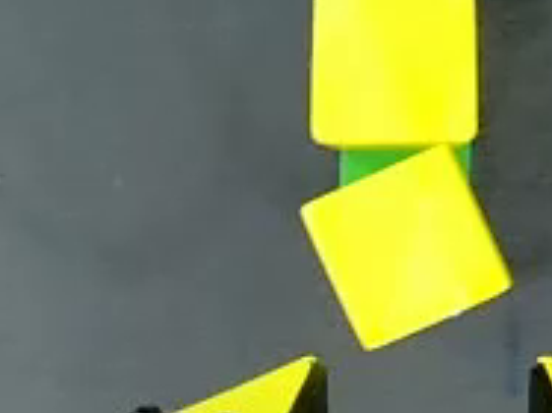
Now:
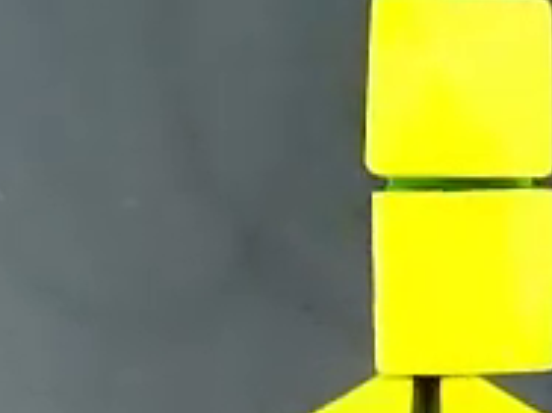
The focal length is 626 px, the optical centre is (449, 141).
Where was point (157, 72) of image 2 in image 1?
[139, 63]
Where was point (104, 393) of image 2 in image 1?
[94, 366]
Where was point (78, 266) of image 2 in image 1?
[68, 247]
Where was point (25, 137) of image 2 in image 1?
[17, 127]
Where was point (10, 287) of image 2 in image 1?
[5, 269]
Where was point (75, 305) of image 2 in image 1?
[66, 283]
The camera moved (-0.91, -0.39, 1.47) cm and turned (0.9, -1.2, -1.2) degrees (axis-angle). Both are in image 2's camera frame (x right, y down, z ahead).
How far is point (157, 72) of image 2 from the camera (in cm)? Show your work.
Same point in image 1: (139, 63)
Lens distortion: too large to triangulate
Depth ≈ 18.4 cm
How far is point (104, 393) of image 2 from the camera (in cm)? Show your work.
Same point in image 1: (94, 366)
Lens distortion: too large to triangulate
Depth ≈ 17.4 cm
